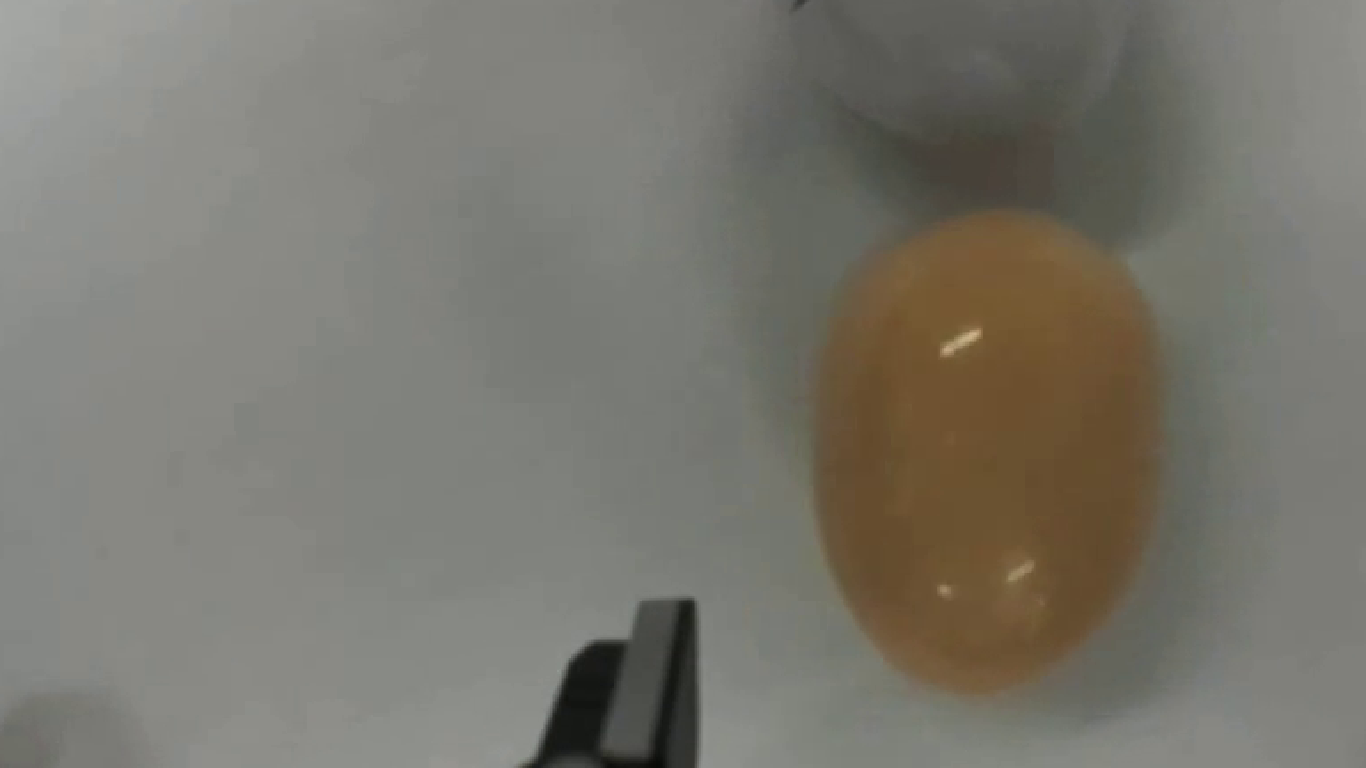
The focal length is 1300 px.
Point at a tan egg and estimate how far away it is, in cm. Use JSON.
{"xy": [990, 353], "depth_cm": 15.7}
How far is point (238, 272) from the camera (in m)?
0.190
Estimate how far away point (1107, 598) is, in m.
0.169
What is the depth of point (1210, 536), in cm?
20.1
